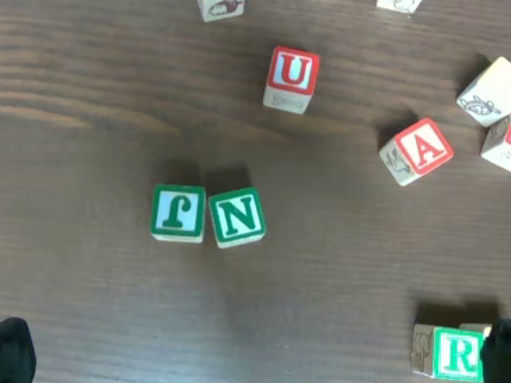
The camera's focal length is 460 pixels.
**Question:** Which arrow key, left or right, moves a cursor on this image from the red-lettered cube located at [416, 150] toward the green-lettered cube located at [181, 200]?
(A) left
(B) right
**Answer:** A

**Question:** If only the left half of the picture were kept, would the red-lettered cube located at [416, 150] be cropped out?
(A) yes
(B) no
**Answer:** A

